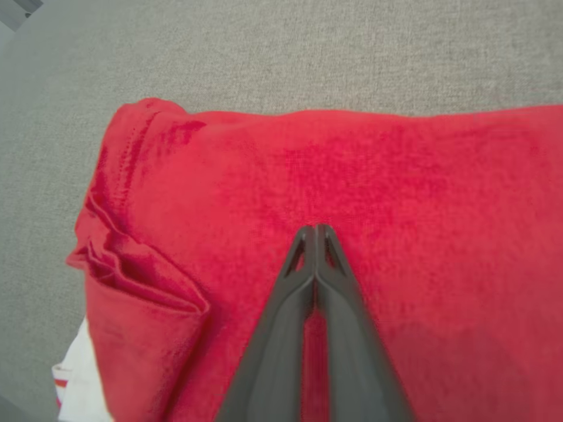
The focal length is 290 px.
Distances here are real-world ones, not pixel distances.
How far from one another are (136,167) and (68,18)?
31.0 cm

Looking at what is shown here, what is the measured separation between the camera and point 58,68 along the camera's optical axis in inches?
11.22

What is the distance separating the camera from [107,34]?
269 mm

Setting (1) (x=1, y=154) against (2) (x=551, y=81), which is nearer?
(2) (x=551, y=81)

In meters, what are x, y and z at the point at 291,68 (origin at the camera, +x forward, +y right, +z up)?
(0.167, 0.006, 0.083)

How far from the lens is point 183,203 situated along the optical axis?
134 mm

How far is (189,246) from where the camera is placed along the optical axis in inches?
4.97

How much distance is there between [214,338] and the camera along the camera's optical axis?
0.373 ft

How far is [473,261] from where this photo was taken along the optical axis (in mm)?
90

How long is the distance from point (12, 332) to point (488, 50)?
339 mm

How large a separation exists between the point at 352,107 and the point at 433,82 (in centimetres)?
3.9

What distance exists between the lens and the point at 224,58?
0.192 metres

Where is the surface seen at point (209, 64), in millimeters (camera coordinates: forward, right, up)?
(195, -48, 98)

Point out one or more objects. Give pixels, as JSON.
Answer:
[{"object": "red cloth", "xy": [398, 164]}]

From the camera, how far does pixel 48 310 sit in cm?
19.4

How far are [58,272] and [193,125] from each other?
0.137 meters

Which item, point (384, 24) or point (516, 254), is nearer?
point (516, 254)

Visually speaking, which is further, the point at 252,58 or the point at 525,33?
the point at 252,58
